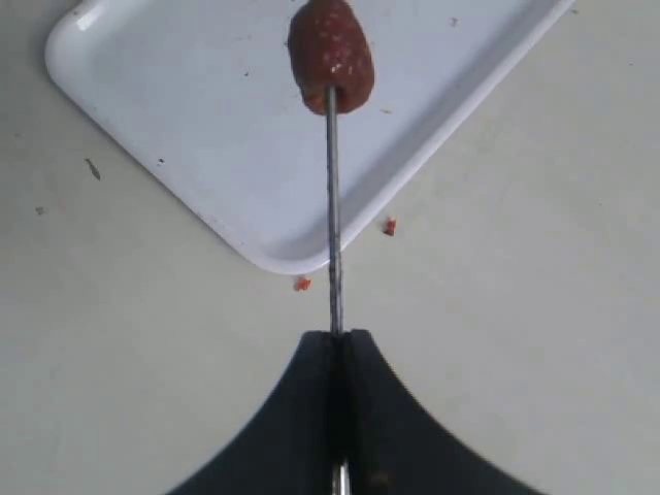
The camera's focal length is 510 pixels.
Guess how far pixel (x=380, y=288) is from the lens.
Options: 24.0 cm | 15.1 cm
24.0 cm

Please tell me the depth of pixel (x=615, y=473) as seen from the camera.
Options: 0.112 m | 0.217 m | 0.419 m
0.217 m

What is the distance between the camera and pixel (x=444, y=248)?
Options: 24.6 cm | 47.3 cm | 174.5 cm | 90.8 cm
24.6 cm

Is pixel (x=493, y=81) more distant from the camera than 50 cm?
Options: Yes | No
No

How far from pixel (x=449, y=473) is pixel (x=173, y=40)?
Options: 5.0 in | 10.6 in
10.6 in

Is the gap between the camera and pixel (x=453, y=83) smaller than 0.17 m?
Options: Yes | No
No

